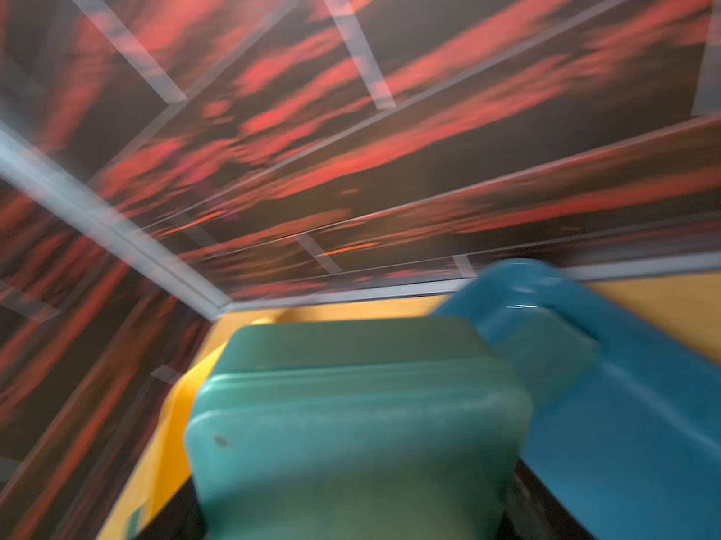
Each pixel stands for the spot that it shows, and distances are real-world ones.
direct distance pixel (367, 46)–pixel (532, 447) - 368 millimetres
estimated depth of pixel (46, 476) - 537 millimetres
pixel (595, 521) → pixel (598, 202) length - 268 millimetres
estimated depth of pixel (595, 521) - 247 millimetres
pixel (367, 46) depth estimate - 258 millimetres
front-most of pixel (297, 220), pixel (598, 202) - Pixel (598, 202)
pixel (244, 34) camera distance - 272 millimetres
pixel (532, 447) camera depth - 288 millimetres
